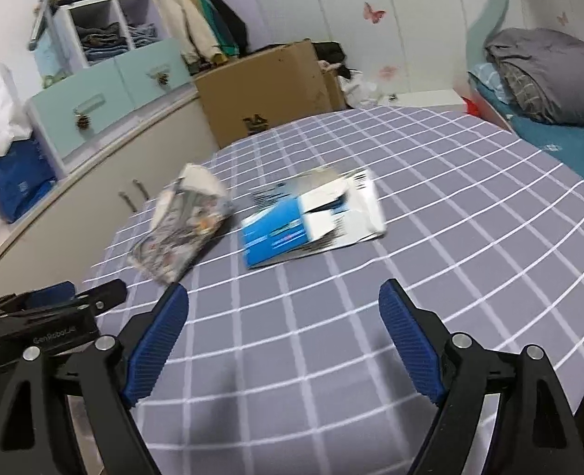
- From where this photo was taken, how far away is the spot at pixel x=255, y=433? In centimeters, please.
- 13.0 cm
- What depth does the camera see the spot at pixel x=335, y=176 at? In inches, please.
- 9.3 in
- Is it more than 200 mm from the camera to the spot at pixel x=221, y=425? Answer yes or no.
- no
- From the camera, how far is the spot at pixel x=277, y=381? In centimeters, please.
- 15.4 cm
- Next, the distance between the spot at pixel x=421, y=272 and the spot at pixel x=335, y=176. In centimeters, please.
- 10.8 cm
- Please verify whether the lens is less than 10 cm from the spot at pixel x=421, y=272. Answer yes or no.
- no
